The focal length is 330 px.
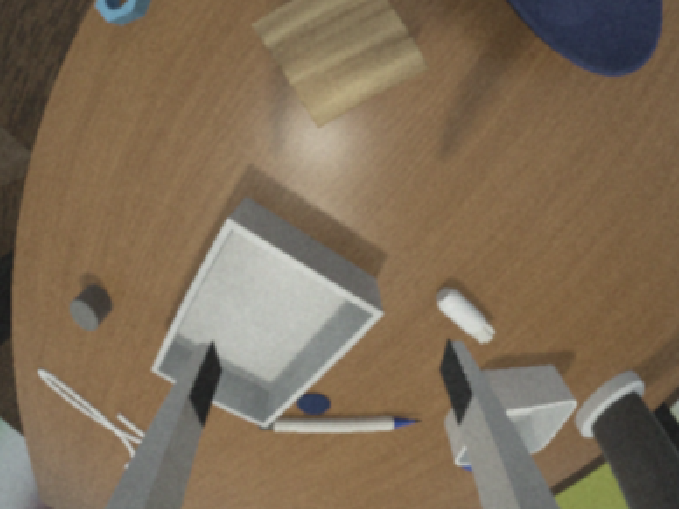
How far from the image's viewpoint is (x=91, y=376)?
0.762ft

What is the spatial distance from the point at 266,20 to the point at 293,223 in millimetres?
102

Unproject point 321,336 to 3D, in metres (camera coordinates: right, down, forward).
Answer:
(-0.011, 0.051, 0.201)

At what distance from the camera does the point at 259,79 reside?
0.456 feet

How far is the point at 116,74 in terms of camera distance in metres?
0.13

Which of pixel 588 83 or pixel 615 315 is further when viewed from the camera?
pixel 615 315

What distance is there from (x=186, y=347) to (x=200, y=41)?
0.619 ft

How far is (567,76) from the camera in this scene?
135mm

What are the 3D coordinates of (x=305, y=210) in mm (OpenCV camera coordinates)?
(-17, -22, 169)

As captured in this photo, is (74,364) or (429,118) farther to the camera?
(74,364)

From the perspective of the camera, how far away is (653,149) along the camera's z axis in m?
0.15

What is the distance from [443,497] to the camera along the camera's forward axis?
1.109ft

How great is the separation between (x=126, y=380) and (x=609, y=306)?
40.5 cm

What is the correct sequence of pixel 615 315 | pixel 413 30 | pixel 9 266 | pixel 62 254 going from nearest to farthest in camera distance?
pixel 413 30
pixel 62 254
pixel 615 315
pixel 9 266

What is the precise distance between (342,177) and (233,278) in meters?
0.08

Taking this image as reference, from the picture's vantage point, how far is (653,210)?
16.9 centimetres

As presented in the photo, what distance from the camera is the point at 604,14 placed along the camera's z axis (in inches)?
4.28

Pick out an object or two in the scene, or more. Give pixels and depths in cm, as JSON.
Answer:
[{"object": "cylinder", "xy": [91, 306], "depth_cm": 17.3}, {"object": "cube", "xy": [342, 44], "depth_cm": 9.6}, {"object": "plug", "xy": [464, 313], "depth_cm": 18.3}, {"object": "tray", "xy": [270, 313], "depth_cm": 19.4}, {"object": "marker", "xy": [338, 424], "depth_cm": 23.6}, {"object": "coin", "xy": [314, 403], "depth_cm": 23.3}]
